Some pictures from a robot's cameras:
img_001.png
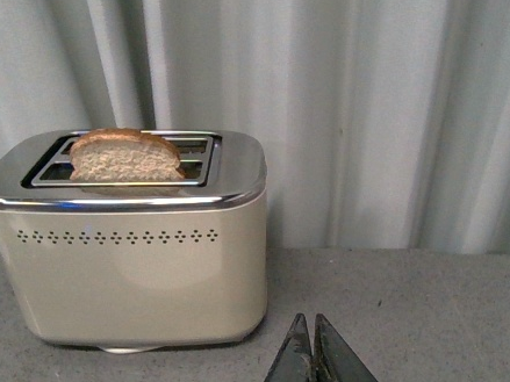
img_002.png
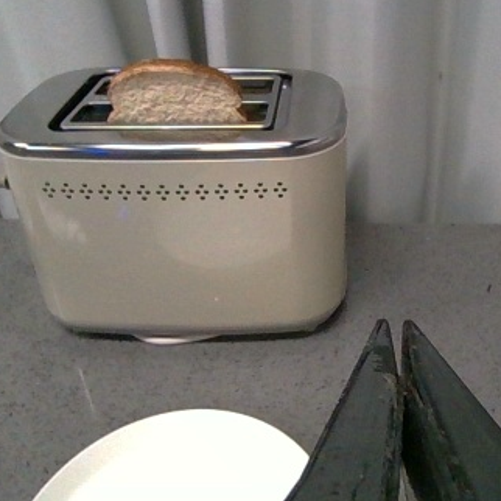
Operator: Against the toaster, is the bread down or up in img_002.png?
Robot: Up.
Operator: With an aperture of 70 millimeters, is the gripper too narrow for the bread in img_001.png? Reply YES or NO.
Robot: NO.
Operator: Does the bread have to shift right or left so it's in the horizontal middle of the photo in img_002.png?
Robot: Right.
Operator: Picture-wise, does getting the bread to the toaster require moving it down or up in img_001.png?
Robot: Down.
